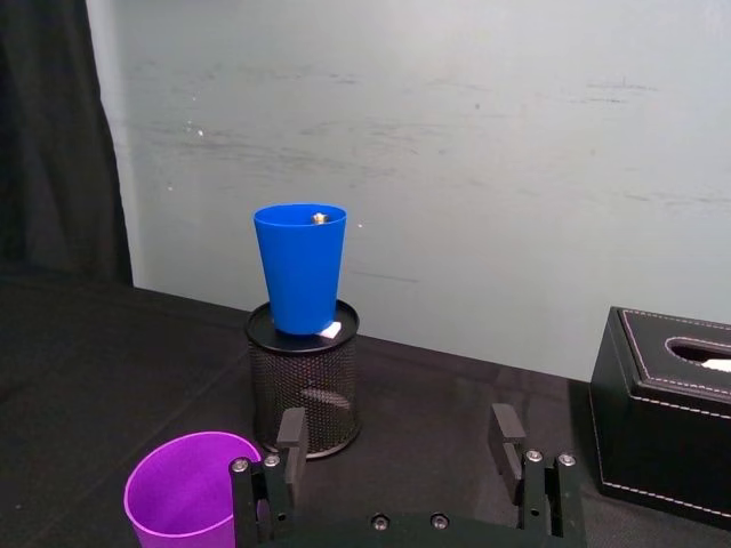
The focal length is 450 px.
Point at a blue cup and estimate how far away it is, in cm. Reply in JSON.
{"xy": [300, 250], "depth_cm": 28.0}
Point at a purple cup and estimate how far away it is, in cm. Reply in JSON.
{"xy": [178, 501], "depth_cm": 24.6}
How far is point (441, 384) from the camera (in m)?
0.434
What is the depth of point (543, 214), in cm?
68.8
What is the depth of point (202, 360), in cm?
45.9
